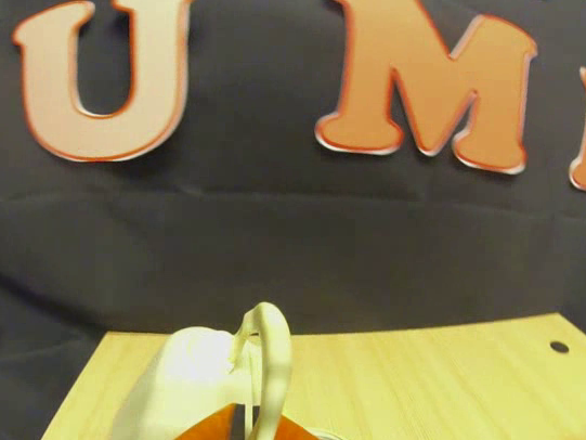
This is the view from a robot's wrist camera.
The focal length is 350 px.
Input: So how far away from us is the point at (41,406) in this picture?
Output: 20.0 inches
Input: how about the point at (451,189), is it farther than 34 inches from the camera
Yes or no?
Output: no
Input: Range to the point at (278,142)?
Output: 19.7 inches
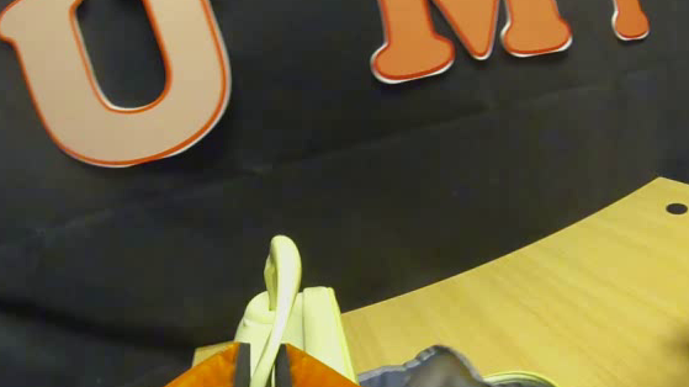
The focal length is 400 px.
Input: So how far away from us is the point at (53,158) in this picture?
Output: 17.2 inches
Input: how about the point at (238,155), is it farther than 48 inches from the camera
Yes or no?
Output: no
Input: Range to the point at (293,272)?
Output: 6.2 inches
